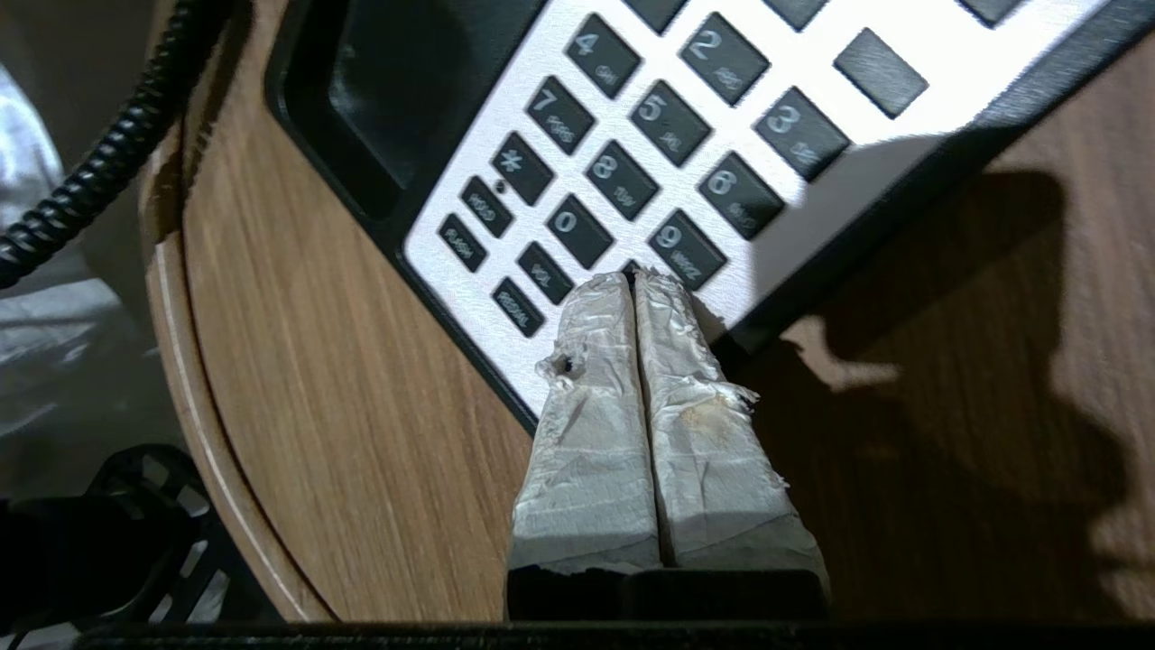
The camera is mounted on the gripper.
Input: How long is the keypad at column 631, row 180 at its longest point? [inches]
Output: Best guess, 0.5 inches.
